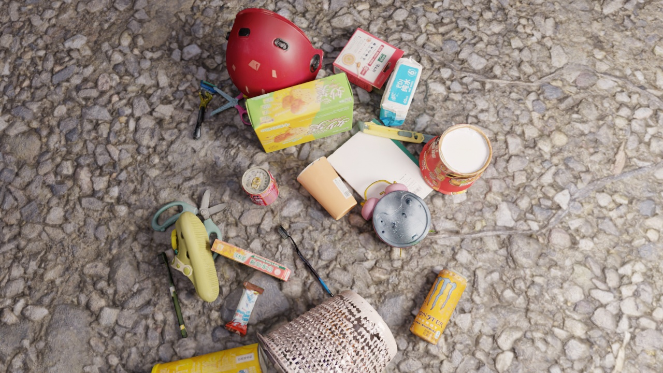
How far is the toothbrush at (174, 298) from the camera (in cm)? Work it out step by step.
Edge pixels: (161, 252), (186, 337)
True size across the view: about 18.5 cm
Apparent size = sqrt((186 - 161)^2 + (337 - 252)^2) = 89 px
Focal length: about 480 px
Distance = focal length * true size / apparent size = 480 * 18.5 / 89 = 99.8 cm
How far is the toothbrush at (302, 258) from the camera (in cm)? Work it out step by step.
Edge pixels: (278, 226), (333, 295)
True size across the view: about 18.5 cm
Apparent size = sqrt((333 - 278)^2 + (295 - 226)^2) = 88 px
Distance = focal length * true size / apparent size = 480 * 18.5 / 88 = 100.9 cm
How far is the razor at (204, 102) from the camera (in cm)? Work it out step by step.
Edge pixels: (206, 81), (197, 139)
True size across the view: about 13.5 cm
Apparent size = sqrt((206 - 197)^2 + (139 - 81)^2) = 59 px
Distance = focal length * true size / apparent size = 480 * 13.5 / 59 = 109.8 cm
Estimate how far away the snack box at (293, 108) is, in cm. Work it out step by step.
Edge pixels: (252, 127), (353, 99)
True size across the view: about 22.1 cm
Apparent size = sqrt((353 - 252)^2 + (127 - 99)^2) = 105 px
Distance = focal length * true size / apparent size = 480 * 22.1 / 105 = 101.0 cm
